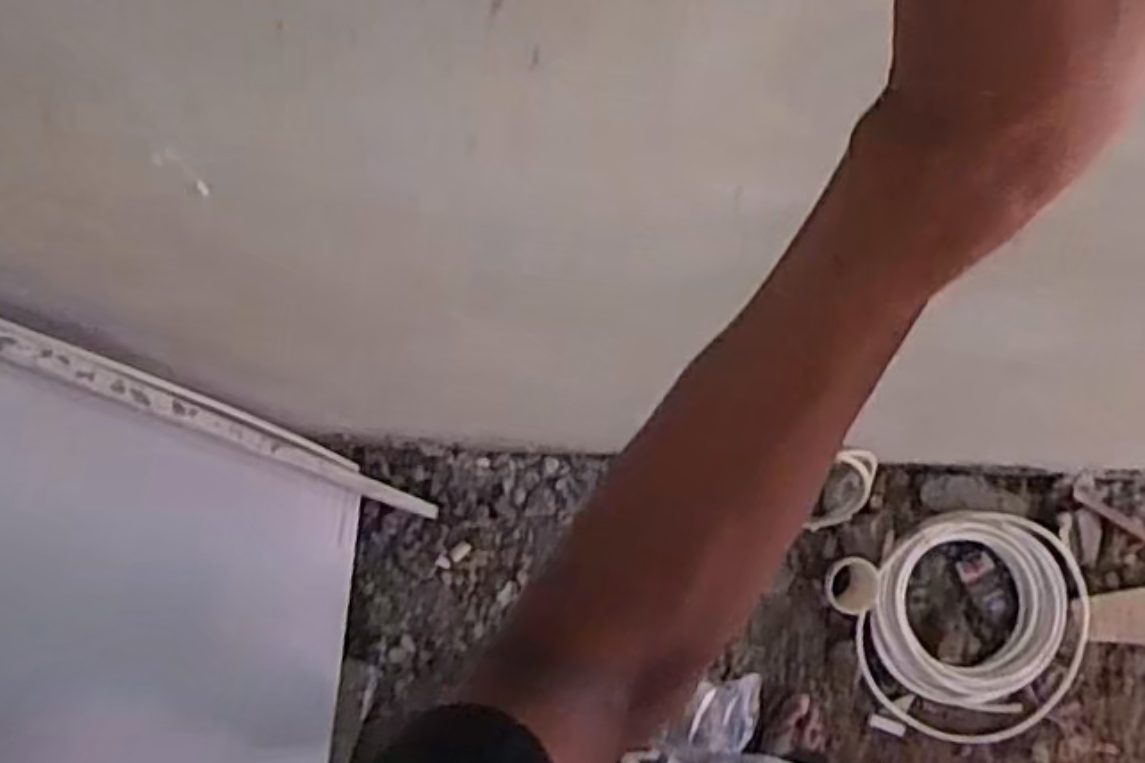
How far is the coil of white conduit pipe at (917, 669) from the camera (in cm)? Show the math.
Endpoints: (825, 601), (1090, 601)
Real size ≈ 37.4 cm
Size in the image = 1090 - 825 = 265 px
Focal length ≈ 1010 px
Depth = focal length * real size / size in the image = 1010 * 37.4 / 265 = 142.5 cm
